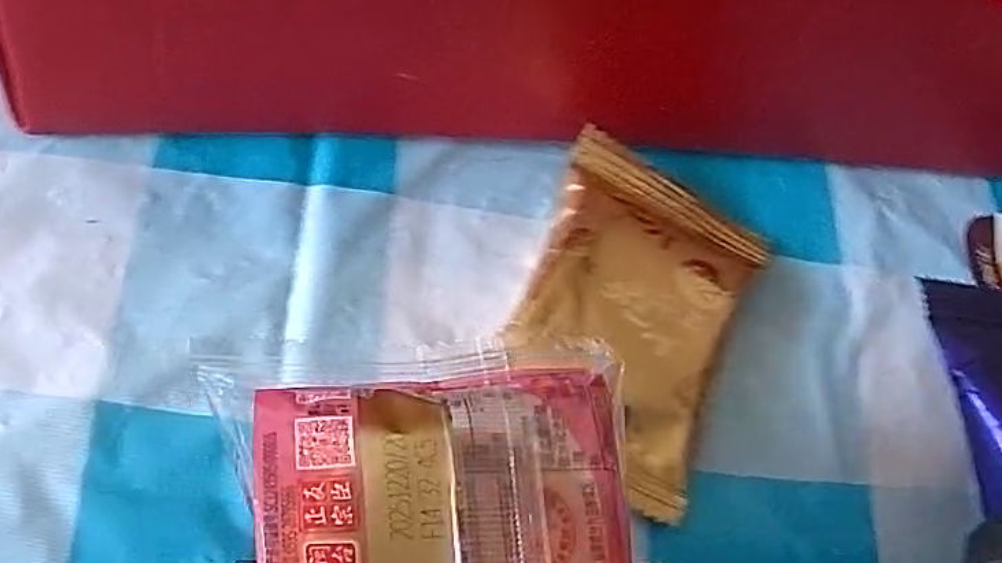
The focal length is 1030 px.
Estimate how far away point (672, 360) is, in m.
0.210
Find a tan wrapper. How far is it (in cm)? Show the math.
Position in the image: (640, 267)
Endpoints: (524, 291), (716, 354)
Size in the image = √((716 - 524)² + (354 - 291)²) = 202 px
True size ≈ 4.3 cm
Distance from the camera = focal length × true size / size in the image = 1030 × 4.3 / 202 = 21.9 cm
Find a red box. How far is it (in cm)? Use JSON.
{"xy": [176, 8], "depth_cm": 18.6}
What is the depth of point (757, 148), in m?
0.245
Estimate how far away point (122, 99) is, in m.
0.208
